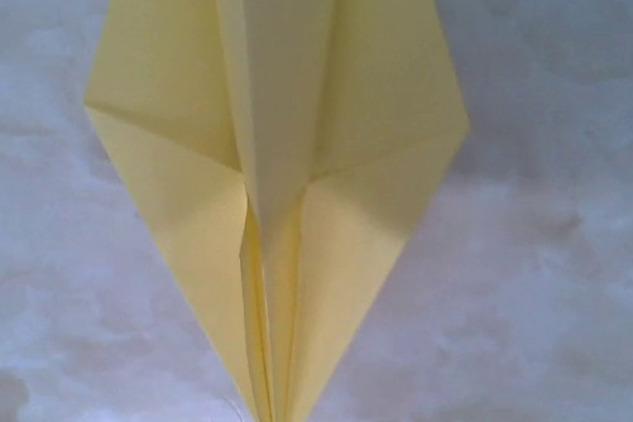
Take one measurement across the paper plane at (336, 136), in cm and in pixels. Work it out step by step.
Physical size ≈ 9.4 cm
Edges: (154, 236), (454, 73)
Apparent size = √((454 - 154)² + (236 - 73)²) = 341 px
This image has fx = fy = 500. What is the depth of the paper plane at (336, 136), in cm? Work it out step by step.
Depth = focal length · physical size / apparent size = 500 · 9.4 / 341 = 13.8 cm
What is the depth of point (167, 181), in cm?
13.4
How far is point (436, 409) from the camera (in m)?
0.18
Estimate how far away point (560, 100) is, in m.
0.16
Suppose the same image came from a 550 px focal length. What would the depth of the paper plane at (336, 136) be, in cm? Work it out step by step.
Depth = focal length · physical size / apparent size = 550 · 9.4 / 341 = 15.2 cm
